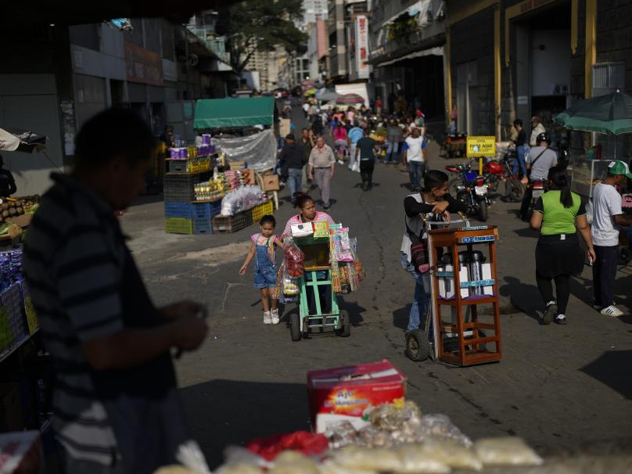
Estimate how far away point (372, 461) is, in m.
2.79
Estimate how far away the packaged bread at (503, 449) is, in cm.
278.5
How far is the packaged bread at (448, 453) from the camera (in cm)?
277.5
